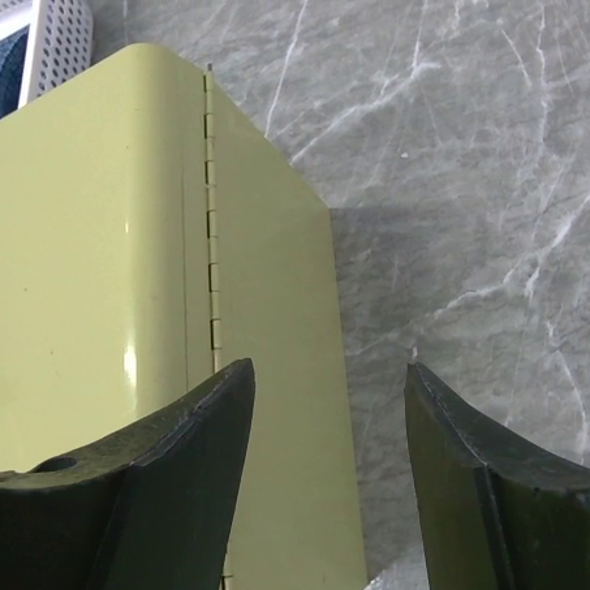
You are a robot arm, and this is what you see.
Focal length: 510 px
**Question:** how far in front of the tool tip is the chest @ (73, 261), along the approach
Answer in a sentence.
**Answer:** The chest @ (73, 261) lies ahead of the gripper tips, along the gripper axis, by 7.2 centimetres.

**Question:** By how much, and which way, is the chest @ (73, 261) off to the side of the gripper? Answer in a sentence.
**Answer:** The sideways correction needed to align the end effector with the chest @ (73, 261) is 11.1 centimetres to the left.

